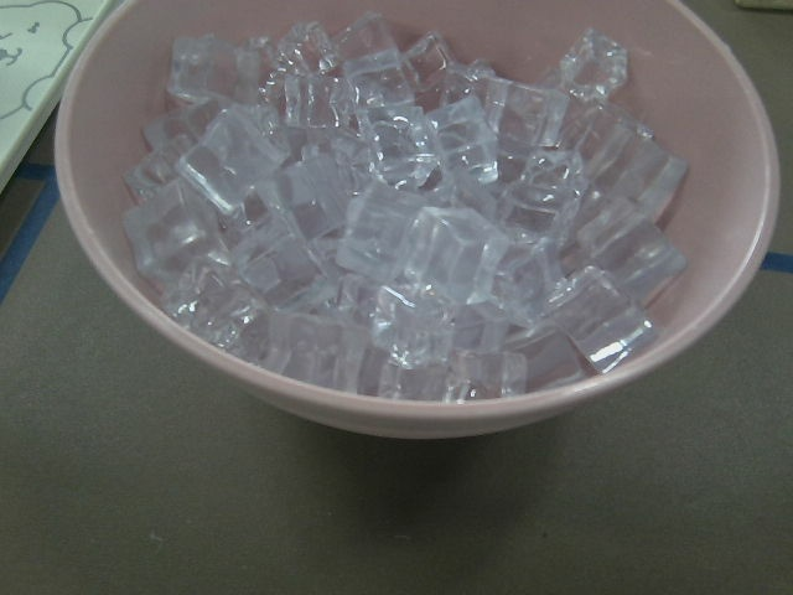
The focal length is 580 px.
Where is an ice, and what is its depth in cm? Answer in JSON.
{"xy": [607, 325], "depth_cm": 16.7}
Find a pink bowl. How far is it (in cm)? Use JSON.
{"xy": [689, 89], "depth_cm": 19.6}
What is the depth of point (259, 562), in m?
0.191
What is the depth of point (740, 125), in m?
0.175
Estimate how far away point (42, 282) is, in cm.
24.3
